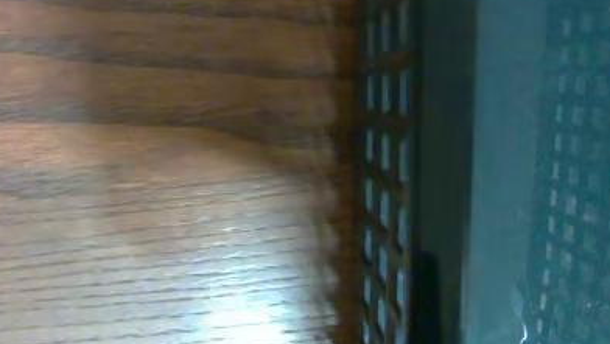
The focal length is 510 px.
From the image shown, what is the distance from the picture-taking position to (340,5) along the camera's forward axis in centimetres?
13.9

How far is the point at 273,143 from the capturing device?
0.142 meters

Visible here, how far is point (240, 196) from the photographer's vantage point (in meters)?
0.143

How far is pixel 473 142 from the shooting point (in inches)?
5.57

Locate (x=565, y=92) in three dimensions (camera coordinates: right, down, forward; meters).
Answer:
(0.074, -0.022, 0.144)

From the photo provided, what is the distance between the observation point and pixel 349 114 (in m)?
0.144

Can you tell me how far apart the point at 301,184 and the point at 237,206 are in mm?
19

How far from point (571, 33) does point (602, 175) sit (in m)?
0.043

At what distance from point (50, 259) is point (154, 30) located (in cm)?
6.8

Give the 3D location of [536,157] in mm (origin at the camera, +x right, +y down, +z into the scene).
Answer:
(67, -4, 146)

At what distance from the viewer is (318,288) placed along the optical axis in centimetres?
15.0

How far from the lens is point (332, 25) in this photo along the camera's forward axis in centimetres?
14.0

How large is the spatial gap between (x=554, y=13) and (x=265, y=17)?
0.079m

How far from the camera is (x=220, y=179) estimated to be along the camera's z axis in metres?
0.141

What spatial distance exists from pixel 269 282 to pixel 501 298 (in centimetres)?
7.1

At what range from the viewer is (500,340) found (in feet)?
0.502

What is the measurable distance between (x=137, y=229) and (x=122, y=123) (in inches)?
1.14

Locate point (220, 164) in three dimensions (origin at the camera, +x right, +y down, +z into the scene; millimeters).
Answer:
(-23, -2, 141)

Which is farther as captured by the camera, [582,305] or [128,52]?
[582,305]
